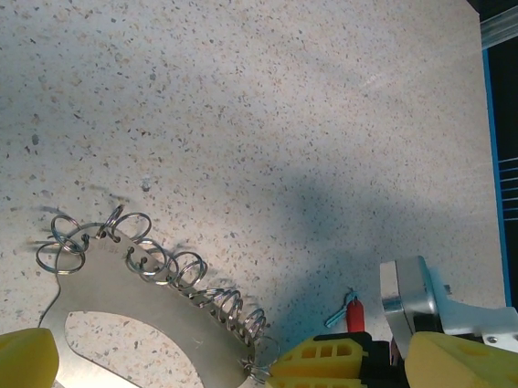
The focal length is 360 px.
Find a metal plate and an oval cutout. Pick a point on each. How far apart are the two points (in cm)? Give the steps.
Metal plate: at (104, 287), depth ≈ 19.6 cm
Oval cutout: at (122, 344), depth ≈ 19.9 cm
Difference in the image plane ≈ 3.4 cm
Depth difference = 19.9 − 19.6 = 0.3 cm
Distance = √(difference in the image plane² + depth difference²) = √(3.4² + 0.3²) = 3.4 cm
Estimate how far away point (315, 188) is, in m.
0.315
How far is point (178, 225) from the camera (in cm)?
22.9
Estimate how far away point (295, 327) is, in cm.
28.3
